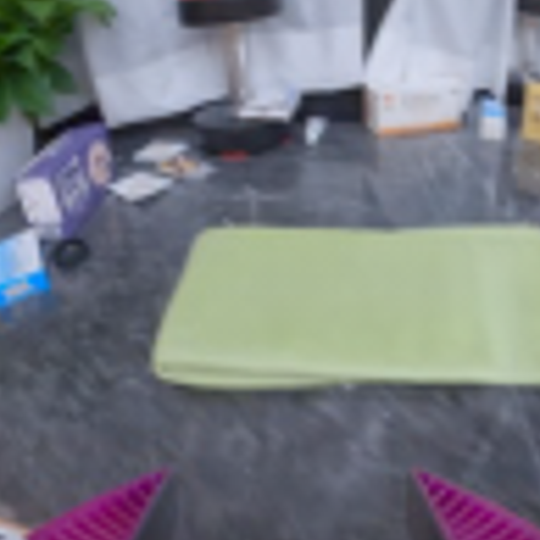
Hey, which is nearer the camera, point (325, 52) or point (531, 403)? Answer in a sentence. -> For point (325, 52) versus point (531, 403), closer to the camera is point (531, 403).
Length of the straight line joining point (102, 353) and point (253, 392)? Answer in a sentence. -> A straight line from point (102, 353) to point (253, 392) would be 0.152 meters long.
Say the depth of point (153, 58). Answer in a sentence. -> In camera coordinates, point (153, 58) has a depth of 0.768 meters.
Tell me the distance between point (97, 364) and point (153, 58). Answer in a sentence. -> The real-world distance between point (97, 364) and point (153, 58) is approximately 0.571 meters.
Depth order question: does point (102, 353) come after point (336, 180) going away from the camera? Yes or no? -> no
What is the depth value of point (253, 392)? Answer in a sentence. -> The distance between the camera and point (253, 392) comes out to 0.376 meters.
